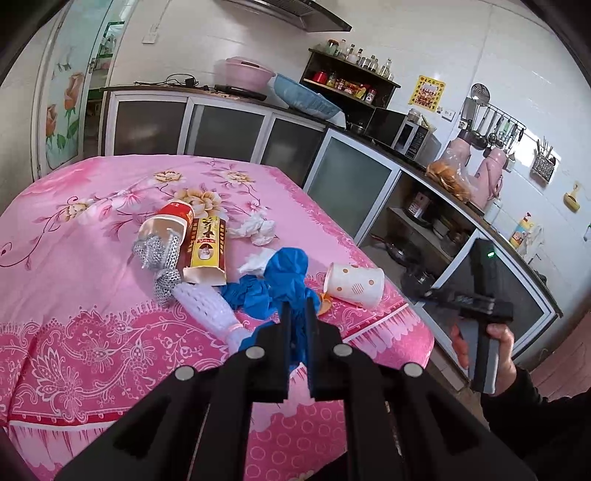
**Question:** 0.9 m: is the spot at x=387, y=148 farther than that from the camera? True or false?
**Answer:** True

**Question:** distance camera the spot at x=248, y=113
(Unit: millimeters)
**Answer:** 1069

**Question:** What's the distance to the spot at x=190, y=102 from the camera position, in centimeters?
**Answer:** 84.4

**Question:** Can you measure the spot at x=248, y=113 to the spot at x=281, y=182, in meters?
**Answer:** 0.707

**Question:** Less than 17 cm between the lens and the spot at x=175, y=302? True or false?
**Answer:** False

